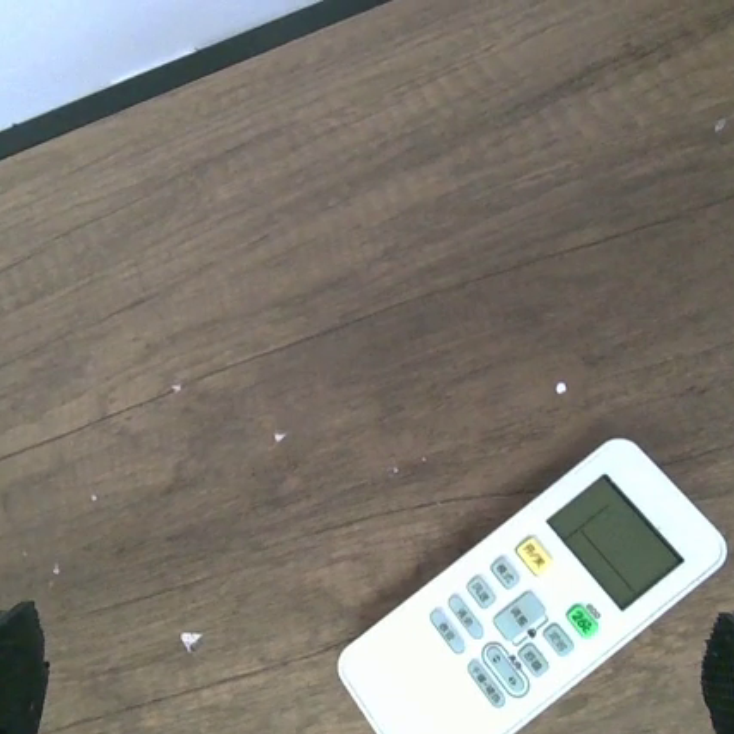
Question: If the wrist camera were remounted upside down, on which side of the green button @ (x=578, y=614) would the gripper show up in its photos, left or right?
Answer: right

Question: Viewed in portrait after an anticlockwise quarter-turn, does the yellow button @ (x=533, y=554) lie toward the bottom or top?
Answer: top

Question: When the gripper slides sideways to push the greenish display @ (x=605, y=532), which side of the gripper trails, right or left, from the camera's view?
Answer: left

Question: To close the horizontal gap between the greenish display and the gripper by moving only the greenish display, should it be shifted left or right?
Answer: left

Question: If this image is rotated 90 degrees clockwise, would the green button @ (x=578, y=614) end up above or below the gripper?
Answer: below

